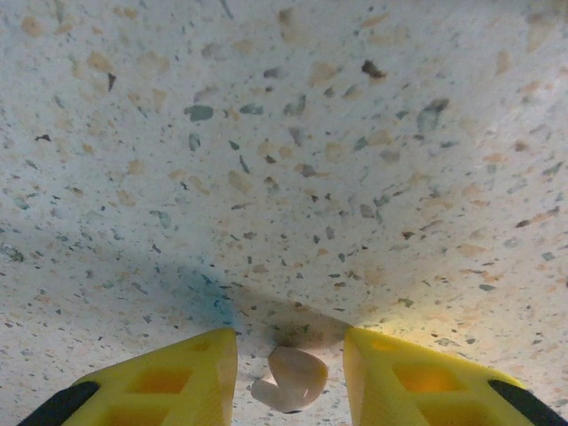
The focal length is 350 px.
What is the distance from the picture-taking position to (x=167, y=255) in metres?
0.083

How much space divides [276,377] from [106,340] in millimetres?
58

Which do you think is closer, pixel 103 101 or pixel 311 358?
pixel 103 101

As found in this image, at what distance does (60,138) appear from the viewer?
6.8 cm

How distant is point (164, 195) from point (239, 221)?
1.6 cm

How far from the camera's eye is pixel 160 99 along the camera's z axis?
2.37 inches

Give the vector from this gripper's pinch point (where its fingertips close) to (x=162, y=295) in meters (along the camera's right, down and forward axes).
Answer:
(-0.034, -0.013, 0.000)

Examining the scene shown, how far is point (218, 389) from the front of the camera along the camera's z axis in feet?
0.236

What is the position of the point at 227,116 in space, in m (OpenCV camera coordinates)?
(-0.010, -0.017, 0.060)

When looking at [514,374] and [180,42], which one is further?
[514,374]

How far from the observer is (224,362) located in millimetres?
79

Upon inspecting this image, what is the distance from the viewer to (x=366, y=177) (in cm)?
6.3

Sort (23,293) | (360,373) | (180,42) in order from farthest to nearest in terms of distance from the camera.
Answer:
(23,293) → (360,373) → (180,42)

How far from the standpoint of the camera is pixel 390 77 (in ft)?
0.173

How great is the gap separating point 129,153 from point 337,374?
0.272 feet

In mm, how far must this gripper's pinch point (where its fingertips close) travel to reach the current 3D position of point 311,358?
7

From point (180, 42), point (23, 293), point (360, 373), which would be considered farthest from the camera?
point (23, 293)

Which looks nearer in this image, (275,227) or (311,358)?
(275,227)

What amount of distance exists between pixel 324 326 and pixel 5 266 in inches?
3.53

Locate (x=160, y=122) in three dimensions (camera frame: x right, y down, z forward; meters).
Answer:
(-0.023, -0.017, 0.063)

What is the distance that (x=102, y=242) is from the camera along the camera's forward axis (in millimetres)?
84

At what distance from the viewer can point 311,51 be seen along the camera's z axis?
5.2cm

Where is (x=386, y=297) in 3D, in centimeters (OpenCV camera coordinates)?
(2.4, 1.9, 8.1)

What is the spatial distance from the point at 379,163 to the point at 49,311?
10.8cm

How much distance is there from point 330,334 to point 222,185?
0.164 feet

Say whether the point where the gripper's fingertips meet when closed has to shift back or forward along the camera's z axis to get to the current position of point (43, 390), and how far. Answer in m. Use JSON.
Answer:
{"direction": "forward", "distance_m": 0.051}

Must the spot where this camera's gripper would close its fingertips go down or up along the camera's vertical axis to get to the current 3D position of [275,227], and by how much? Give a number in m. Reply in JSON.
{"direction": "up", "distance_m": 0.032}
